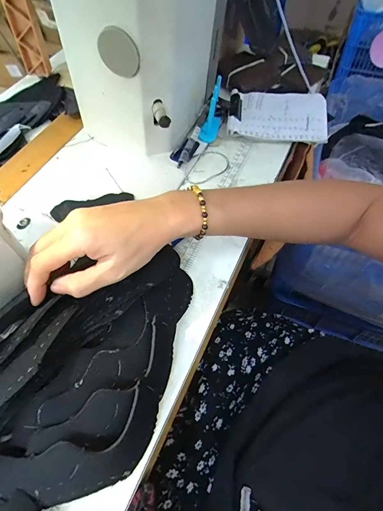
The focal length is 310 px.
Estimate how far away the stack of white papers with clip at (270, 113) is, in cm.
46.1
